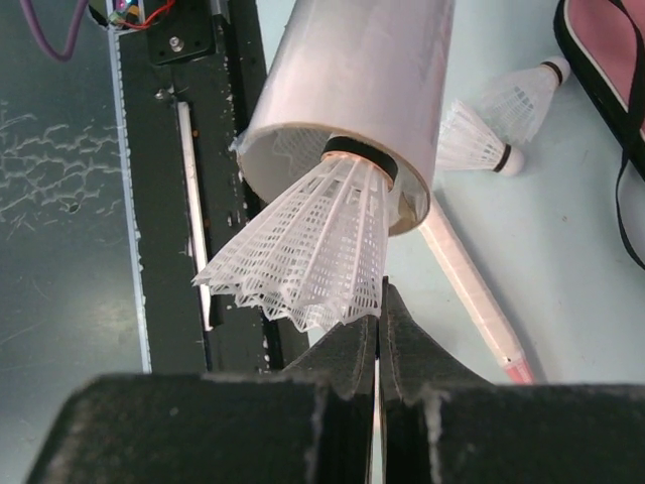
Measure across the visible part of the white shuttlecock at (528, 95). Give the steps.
True size ≈ 4.7 cm
Edge pixels: (507, 74), (546, 113)
Size in the image = √((546 − 507)² + (113 − 74)²) = 55 px
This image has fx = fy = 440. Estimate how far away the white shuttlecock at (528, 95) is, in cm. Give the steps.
Distance from the camera = focal length × true size ÷ size in the image = 440 × 4.7 ÷ 55 = 37.6 cm
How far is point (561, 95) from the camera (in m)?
0.393
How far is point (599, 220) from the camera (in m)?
0.378
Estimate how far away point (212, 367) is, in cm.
41.1
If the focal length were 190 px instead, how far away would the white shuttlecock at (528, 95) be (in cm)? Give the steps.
Distance from the camera = focal length × true size ÷ size in the image = 190 × 4.7 ÷ 55 = 16.2 cm
